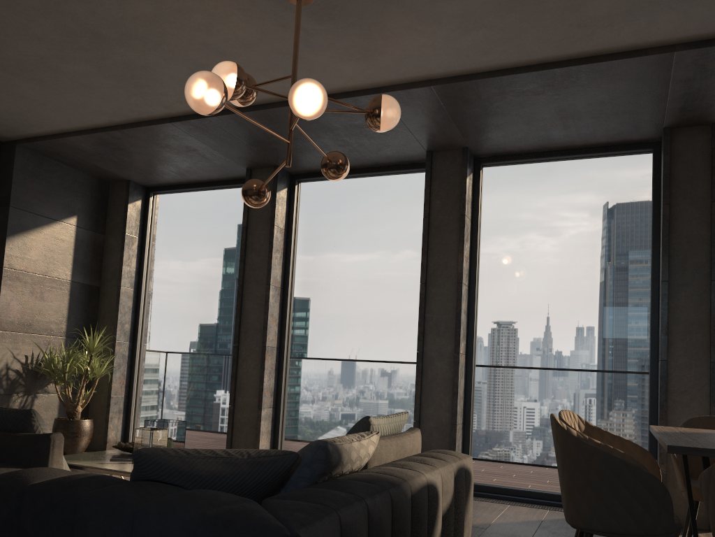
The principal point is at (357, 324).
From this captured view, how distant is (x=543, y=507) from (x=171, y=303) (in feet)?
14.4

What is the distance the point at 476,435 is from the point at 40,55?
4466mm

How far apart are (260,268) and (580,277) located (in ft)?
9.87

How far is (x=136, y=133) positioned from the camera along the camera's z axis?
5506 mm

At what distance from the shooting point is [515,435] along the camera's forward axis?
208 inches

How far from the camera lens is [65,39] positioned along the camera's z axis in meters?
4.07

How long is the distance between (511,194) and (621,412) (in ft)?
6.83

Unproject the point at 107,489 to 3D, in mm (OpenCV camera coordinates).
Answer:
(-710, 464, 1748)

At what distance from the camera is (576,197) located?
5279mm

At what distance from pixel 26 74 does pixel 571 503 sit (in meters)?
4.72

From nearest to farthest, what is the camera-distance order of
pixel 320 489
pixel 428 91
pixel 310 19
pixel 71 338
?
pixel 320 489 → pixel 310 19 → pixel 428 91 → pixel 71 338

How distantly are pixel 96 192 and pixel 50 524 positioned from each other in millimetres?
5916

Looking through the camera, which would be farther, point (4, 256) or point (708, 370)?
point (4, 256)

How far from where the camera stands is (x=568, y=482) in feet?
8.17

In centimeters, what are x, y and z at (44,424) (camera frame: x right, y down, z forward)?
(-115, 37, 227)

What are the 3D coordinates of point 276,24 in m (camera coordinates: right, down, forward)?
(-0.49, -1.83, 3.76)

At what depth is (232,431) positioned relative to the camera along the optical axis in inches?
239

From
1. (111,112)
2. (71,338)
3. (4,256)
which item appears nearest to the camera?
(111,112)

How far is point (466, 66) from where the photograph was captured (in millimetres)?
4129

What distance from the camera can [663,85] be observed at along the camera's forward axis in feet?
13.6

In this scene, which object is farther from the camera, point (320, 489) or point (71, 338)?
point (71, 338)

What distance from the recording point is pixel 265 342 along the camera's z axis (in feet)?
19.7

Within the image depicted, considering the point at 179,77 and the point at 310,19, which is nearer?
the point at 310,19
